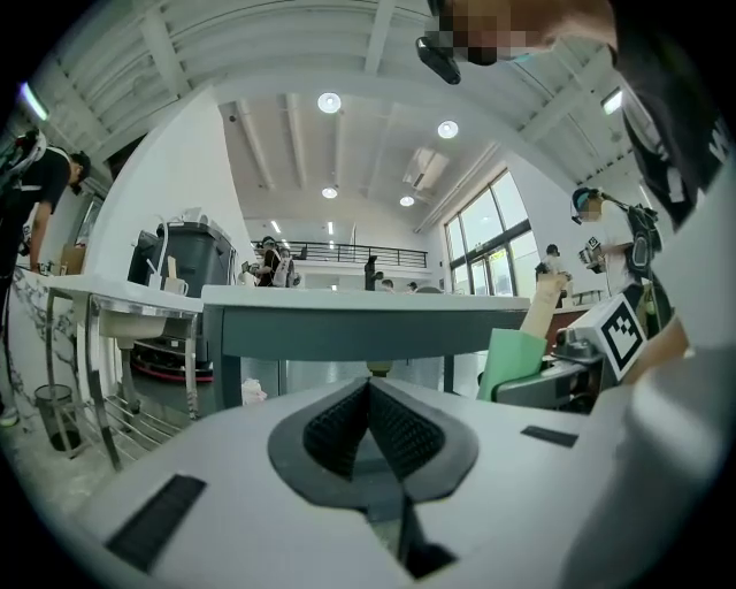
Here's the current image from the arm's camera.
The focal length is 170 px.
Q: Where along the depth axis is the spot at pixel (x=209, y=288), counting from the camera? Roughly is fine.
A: 0.2m.
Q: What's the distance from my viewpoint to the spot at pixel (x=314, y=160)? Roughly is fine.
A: 4.9m.
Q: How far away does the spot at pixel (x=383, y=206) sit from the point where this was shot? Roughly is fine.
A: 6.7m.
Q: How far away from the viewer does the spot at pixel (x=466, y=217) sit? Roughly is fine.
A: 5.4m.
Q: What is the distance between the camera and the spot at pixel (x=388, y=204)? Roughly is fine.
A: 6.7m.
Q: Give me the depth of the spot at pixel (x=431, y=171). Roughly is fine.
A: 4.9m.
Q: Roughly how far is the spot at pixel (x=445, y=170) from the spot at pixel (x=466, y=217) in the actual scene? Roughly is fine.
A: 1.8m.
